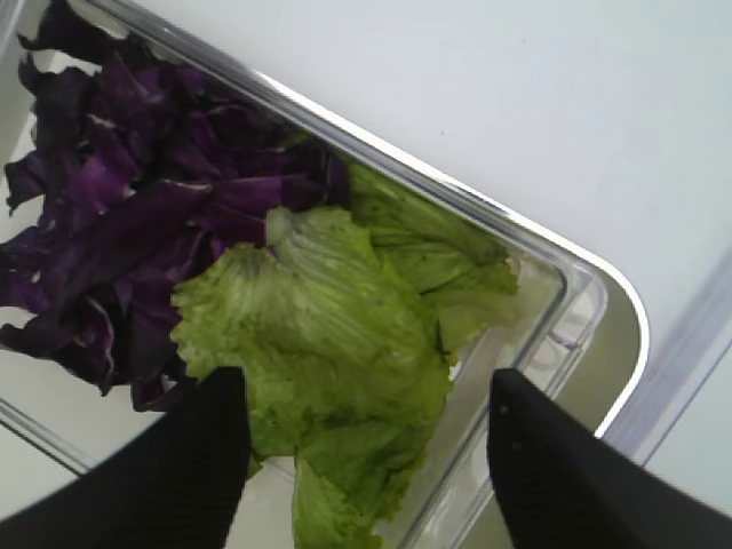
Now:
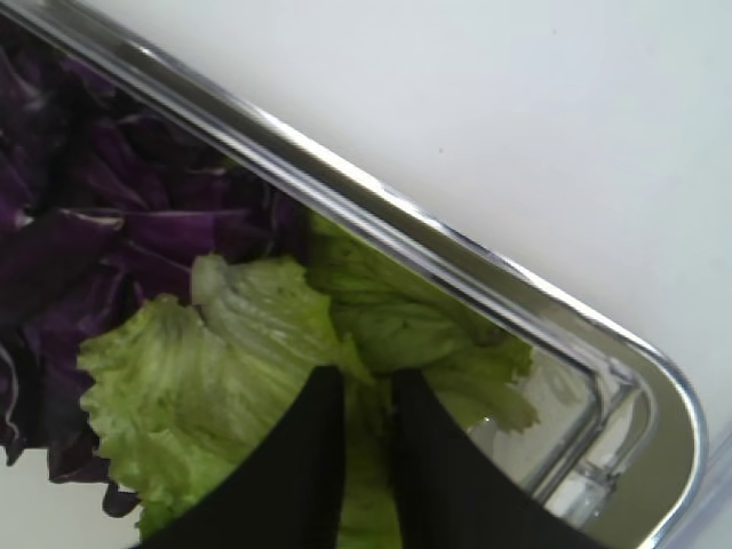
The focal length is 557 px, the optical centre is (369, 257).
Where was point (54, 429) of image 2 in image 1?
[138, 367]
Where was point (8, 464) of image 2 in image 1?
[102, 395]
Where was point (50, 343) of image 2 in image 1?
[141, 293]
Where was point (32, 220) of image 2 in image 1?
[135, 192]
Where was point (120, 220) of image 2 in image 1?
[209, 186]
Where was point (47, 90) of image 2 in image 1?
[163, 89]
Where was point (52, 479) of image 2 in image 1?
[136, 409]
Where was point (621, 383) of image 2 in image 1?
[581, 275]
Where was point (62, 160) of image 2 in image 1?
[165, 142]
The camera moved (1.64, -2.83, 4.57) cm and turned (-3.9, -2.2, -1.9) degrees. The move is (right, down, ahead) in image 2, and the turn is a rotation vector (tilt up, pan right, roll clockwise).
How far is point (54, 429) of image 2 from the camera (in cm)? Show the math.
Same point in image 1: (138, 367)
Lens distortion: small
Corrected for the turn = (138, 367) rotated by (3.9, 2.2, 1.9) degrees = (162, 320)
Parallax in y = 320 − 429 = -109 px
Pixels from centre = 320 − 257 = 63 px
Depth = (focal length × move down − pixels from centre × move ahead) ÷ parallax = (557 × (-2.83) − 63 × 4.57) ÷ (-109) = (-1576.31 − 287.91) ÷ (-109) = -1864.22 ÷ (-109) = 17.1 cm
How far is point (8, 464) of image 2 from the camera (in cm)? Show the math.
Same point in image 1: (102, 395)
Lens distortion: small
Corrected for the turn = (102, 395) rotated by (3.9, 2.2, 1.9) degrees = (128, 345)
Parallax in x = 128 − 8 = 120 px
Pixels from centre = 128 − 369 = -241 px
Depth = (focal length × move right − pixels from centre × move ahead) ÷ parallax = (557 × 1.64 − (-241) × 4.57) ÷ 120 = (913.48 − (-1101.37)) ÷ 120 = 2014.85 ÷ 120 = 16.8 cm
